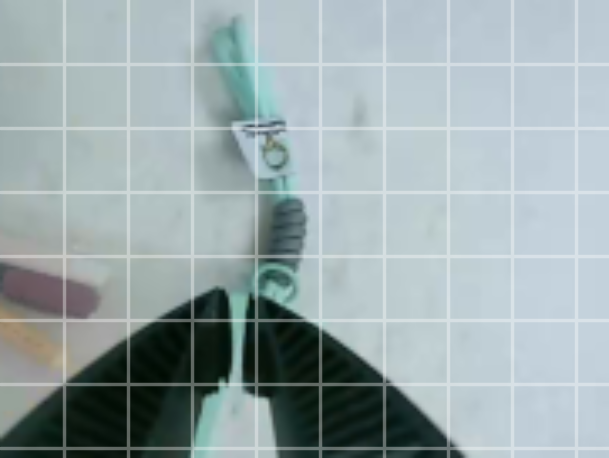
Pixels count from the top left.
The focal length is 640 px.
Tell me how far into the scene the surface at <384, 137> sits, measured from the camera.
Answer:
32.0 centimeters, roughly.
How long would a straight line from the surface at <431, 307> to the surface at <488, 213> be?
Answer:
Roughly 5.6 centimeters in a straight line.
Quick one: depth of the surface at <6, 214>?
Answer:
28.3 centimeters from the camera.
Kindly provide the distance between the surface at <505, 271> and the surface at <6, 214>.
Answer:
It comes to 23.8 centimeters.
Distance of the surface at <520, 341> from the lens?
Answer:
32.1 centimeters, roughly.
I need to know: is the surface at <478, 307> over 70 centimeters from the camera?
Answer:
Nope.
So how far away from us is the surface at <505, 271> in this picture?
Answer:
About 32.4 centimeters.
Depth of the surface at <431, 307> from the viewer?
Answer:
31.5 centimeters from the camera.
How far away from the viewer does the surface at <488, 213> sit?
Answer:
Looks like 32.6 centimeters.
